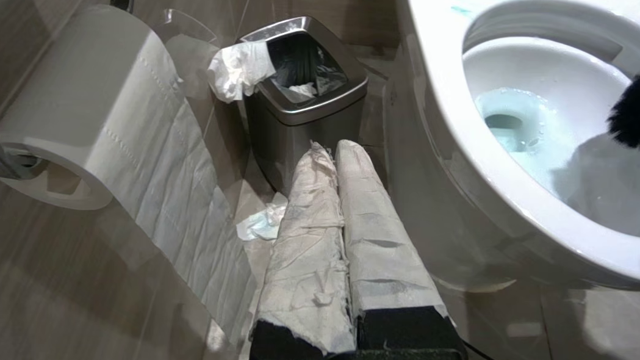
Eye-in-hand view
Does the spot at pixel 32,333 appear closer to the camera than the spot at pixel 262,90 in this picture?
Yes
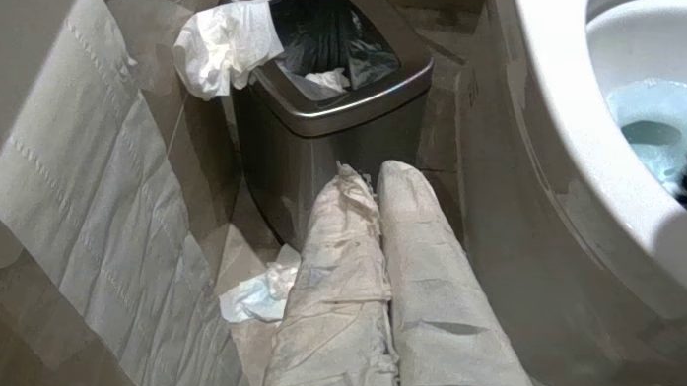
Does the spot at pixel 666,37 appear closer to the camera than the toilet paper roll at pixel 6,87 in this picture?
No
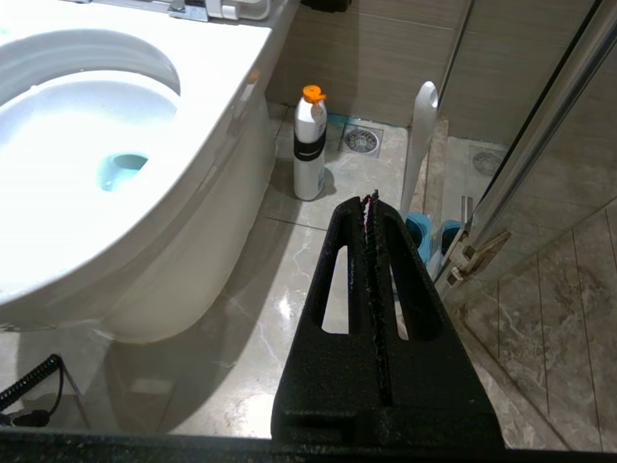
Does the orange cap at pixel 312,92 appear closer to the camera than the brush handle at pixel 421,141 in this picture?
No
